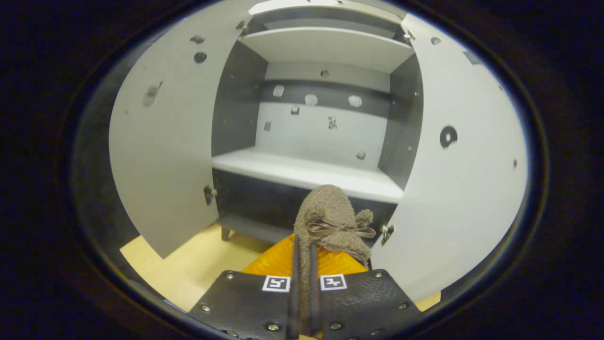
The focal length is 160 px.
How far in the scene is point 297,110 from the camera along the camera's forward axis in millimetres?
535

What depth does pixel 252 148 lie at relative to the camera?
563 millimetres

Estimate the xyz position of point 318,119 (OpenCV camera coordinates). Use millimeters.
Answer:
(65, -228, 531)

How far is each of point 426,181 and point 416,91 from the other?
0.867ft

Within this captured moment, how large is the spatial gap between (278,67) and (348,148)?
485mm

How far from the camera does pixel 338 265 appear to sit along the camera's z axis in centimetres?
8.7

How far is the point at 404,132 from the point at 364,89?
0.254 meters

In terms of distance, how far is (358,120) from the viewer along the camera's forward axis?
0.502 metres

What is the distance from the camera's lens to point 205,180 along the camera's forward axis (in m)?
0.347

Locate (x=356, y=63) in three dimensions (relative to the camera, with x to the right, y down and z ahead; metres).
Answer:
(0.214, -0.477, 0.413)

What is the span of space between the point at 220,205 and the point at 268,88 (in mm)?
533

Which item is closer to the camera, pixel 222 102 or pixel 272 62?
pixel 222 102

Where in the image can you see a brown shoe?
[330, 217]

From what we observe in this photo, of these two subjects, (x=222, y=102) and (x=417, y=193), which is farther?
(x=222, y=102)

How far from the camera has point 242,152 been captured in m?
0.490

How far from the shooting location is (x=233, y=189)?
48.7 cm

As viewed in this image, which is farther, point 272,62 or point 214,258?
point 272,62

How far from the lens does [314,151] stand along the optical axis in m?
0.573

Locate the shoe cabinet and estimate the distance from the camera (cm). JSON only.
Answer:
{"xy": [325, 122], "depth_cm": 53.0}
